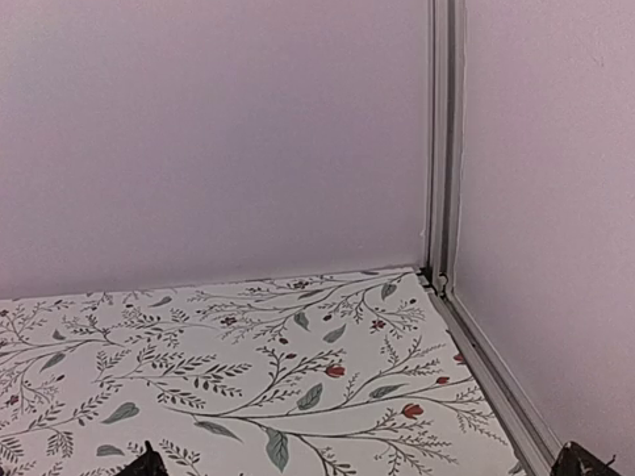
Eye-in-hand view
<question>Depth reading at the spot at (363, 264) in cm? Round it. Reply in plain English.</question>
<answer>Roughly 53 cm.</answer>
<question>How much distance separates the camera from the spot at (633, 82) in cm? Round it. Reply in plain English.</question>
<answer>It's about 20 cm away.</answer>
<question>Check if the spot at (211, 308) is closer to camera than the spot at (534, 217).</question>
<answer>no</answer>
